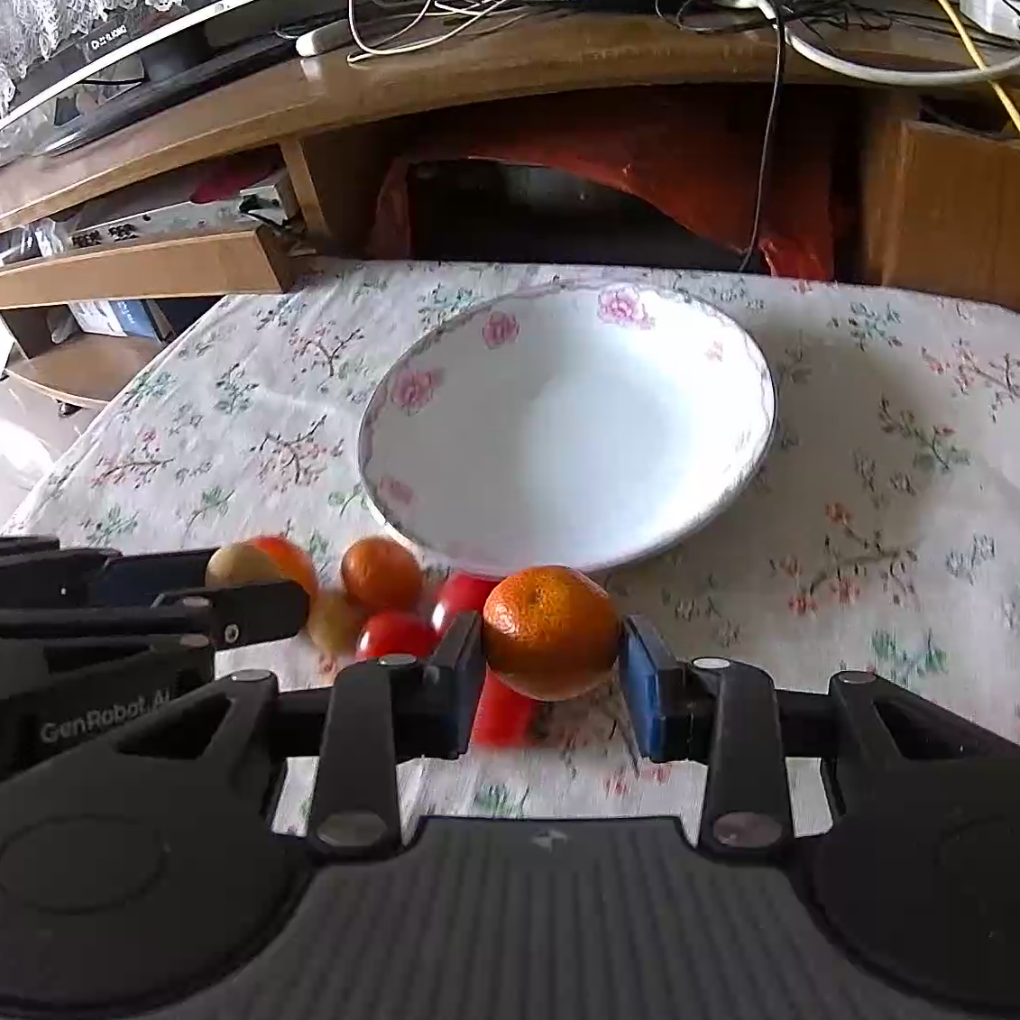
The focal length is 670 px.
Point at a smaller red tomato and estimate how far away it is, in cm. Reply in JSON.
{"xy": [390, 630], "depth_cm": 24.0}
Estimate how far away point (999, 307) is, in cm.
32.2
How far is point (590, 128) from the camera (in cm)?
44.9
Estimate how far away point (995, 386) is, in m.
0.283
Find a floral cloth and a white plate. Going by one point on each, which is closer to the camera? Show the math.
Floral cloth: pixel (911, 533), depth: about 24.4 cm
White plate: pixel (565, 423), depth: about 31.9 cm
Compare the depths: 24.4 < 31.9
Closer: floral cloth
